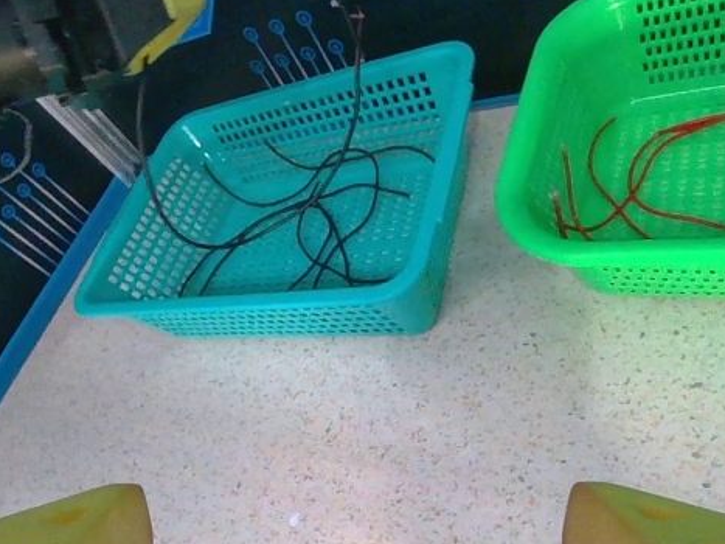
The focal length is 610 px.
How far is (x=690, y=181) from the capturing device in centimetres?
45.3

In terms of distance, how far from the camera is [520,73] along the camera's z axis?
0.61 m

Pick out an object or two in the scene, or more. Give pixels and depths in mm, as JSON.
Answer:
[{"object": "desk", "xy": [469, 440], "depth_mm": 413}]

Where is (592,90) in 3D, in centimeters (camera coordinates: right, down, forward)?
(18.5, -14.6, 49.7)

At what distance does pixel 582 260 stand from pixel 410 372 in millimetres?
170

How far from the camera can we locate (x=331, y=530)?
1.369 ft

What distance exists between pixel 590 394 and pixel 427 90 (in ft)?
0.98

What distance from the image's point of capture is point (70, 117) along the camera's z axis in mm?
847

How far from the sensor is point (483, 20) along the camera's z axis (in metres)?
0.57

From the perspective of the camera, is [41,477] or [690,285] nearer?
[690,285]

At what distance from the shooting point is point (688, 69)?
1.604 ft

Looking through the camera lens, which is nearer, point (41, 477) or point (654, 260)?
point (654, 260)

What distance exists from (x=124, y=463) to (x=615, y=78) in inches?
21.27

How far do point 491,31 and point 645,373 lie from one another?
353 mm

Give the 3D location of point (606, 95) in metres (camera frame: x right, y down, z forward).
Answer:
(0.199, -0.144, 0.504)

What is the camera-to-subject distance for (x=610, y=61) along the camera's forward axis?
0.49 metres

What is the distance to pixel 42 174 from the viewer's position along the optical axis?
2.707ft

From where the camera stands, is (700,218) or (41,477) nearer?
(700,218)
